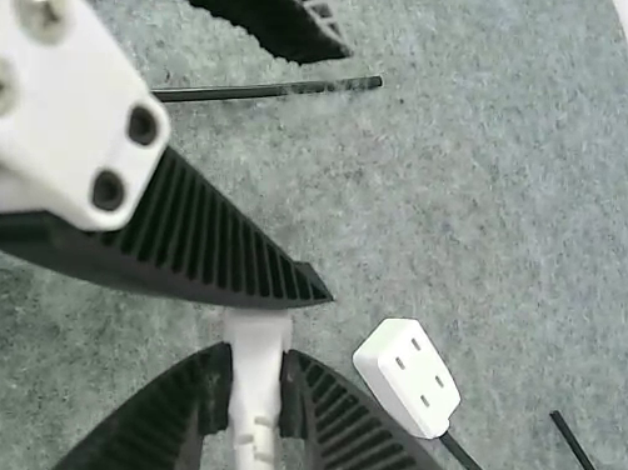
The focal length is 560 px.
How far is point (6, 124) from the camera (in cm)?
6.1
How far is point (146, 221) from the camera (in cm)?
8.4
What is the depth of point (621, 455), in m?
0.326
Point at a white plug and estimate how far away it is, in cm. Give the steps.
Pixel: (400, 364)
Opposite edges: (376, 329), (445, 431)
Size in the image = √((445 - 376)² + (431 - 329)²) = 123 px
Real size ≈ 5.4 cm
Depth = focal length × real size / size in the image = 560 × 5.4 / 123 = 24.6 cm
